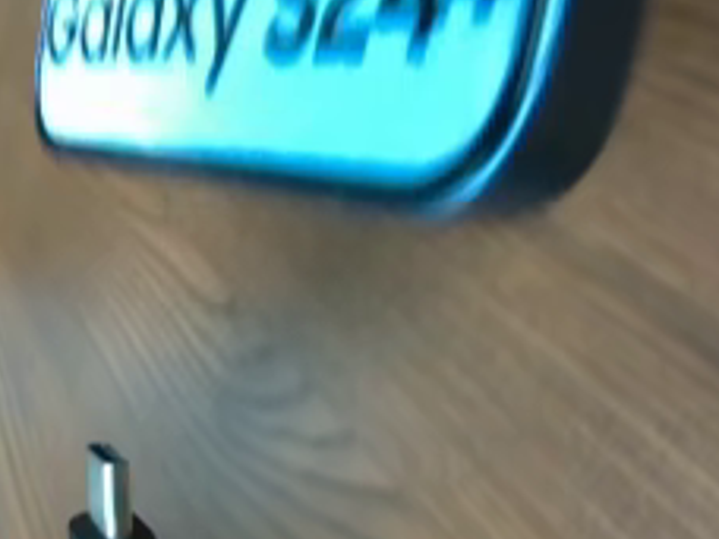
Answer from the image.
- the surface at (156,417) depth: 18 in
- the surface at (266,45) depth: 3 in
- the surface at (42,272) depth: 25 in
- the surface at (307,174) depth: 3 in
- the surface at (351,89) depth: 3 in
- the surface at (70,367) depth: 22 in
